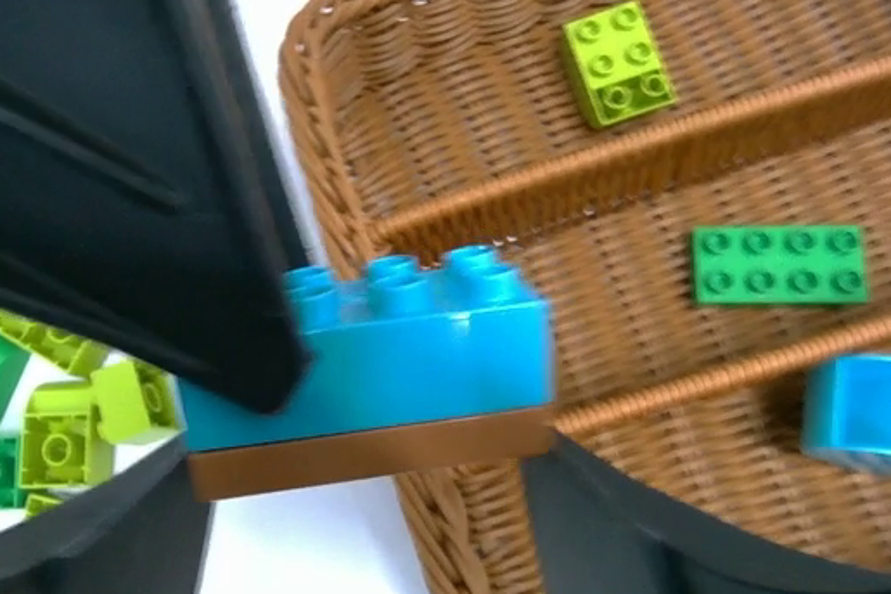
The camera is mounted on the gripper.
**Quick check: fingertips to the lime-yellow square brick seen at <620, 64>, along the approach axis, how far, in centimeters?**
19 centimeters.

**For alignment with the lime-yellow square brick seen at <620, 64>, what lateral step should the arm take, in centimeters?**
Right: 10 centimeters.

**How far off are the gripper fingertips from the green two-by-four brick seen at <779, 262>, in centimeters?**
21 centimeters.

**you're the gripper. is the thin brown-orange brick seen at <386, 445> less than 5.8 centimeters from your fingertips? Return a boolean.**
True

